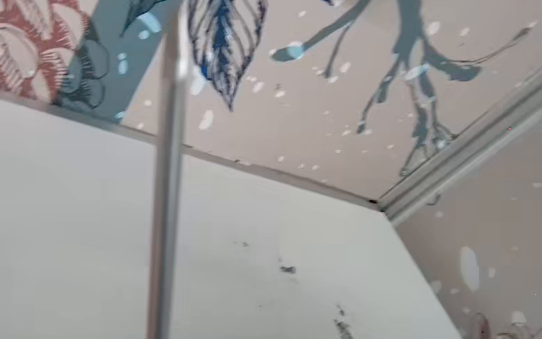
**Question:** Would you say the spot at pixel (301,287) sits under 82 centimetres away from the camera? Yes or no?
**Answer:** yes

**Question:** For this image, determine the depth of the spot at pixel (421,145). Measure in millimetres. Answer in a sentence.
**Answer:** Seen from the camera, the spot at pixel (421,145) lies at a depth of 860 millimetres.

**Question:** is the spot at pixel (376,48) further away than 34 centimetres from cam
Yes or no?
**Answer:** yes

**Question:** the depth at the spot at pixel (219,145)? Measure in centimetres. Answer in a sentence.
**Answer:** The camera is separated from the spot at pixel (219,145) by 65.1 centimetres.

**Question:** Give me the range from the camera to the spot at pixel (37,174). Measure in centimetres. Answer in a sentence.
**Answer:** In this image, the depth of the spot at pixel (37,174) is roughly 37.4 centimetres.

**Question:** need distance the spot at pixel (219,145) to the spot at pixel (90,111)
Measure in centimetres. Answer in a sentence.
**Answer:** distance from the spot at pixel (219,145) to the spot at pixel (90,111) is roughly 19.7 centimetres

